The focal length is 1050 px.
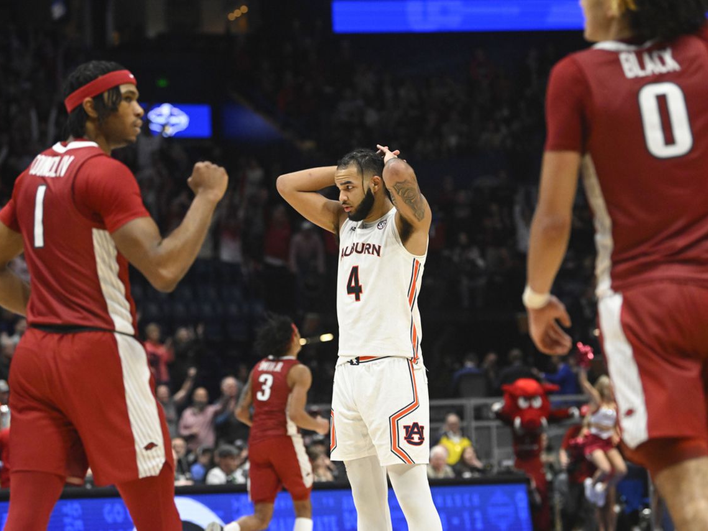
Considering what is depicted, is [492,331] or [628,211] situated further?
[492,331]

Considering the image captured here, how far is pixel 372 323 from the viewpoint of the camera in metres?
5.83

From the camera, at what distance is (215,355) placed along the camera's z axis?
16.6 metres

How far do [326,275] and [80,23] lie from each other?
10.0 meters

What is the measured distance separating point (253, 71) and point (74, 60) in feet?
13.3

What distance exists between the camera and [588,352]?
10629mm

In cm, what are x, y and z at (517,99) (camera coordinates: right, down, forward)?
(360, -367, 2314)

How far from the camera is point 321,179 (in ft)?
21.1

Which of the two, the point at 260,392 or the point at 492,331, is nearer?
the point at 260,392

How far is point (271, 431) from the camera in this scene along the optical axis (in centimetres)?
893

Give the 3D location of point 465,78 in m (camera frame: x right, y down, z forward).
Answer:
(2.56, -4.27, 24.00)

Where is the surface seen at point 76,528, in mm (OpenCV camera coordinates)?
(-2352, 2224, 8943)

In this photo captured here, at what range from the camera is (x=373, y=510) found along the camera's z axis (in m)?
5.82

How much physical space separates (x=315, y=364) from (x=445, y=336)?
2.94 meters

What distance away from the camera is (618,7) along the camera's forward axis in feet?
10.5

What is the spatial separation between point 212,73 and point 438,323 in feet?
33.3

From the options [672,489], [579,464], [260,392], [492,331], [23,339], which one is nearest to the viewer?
[672,489]

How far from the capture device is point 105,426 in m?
3.88

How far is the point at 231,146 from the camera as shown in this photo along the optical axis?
24.5 meters

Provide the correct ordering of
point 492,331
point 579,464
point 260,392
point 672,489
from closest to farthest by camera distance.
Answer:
1. point 672,489
2. point 260,392
3. point 579,464
4. point 492,331

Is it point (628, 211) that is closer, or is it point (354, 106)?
point (628, 211)

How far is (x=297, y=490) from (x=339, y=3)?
54.1ft

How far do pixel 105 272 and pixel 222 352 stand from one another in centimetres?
1325
